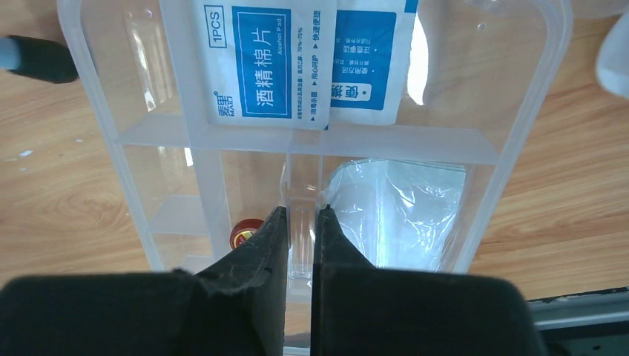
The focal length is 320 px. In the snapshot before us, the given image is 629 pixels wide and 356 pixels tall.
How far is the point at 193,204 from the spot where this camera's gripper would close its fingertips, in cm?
8.3

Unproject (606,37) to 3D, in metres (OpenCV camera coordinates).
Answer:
(0.142, -0.067, 0.153)

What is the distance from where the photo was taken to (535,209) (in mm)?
204

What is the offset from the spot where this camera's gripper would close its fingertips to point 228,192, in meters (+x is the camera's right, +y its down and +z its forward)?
(-0.049, -0.007, 0.059)

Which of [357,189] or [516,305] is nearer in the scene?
[516,305]

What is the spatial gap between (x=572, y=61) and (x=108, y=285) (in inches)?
8.24

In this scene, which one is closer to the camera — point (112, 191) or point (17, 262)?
point (112, 191)

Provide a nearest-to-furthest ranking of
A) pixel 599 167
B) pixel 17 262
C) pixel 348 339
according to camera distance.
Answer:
pixel 348 339 < pixel 599 167 < pixel 17 262

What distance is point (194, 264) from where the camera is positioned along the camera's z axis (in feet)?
0.732

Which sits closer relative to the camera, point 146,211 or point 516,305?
point 516,305

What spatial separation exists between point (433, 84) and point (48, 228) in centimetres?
27.3

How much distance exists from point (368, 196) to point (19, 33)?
200mm

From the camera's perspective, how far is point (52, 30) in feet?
0.521

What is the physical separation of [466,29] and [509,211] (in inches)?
4.72

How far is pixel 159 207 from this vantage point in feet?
0.656

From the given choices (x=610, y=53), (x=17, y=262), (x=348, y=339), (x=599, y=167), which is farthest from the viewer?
(x=17, y=262)

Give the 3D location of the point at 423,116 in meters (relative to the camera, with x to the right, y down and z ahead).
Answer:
(0.060, -0.032, 0.170)

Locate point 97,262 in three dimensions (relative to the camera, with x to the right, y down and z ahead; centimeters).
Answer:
(-16.4, 6.7, 24.2)

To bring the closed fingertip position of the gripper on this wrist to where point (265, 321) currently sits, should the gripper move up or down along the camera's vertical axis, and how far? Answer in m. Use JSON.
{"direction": "down", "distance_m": 0.018}

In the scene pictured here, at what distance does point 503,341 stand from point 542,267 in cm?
25.6

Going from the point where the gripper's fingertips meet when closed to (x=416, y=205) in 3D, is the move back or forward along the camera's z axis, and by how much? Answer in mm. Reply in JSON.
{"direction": "forward", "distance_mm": 20}

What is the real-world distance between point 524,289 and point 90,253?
331mm

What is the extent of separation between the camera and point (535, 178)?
0.192m

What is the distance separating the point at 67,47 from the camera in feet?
0.520

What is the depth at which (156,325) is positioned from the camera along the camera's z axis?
3.4 cm

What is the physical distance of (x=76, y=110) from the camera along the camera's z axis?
0.591 feet

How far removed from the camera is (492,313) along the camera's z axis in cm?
3.0
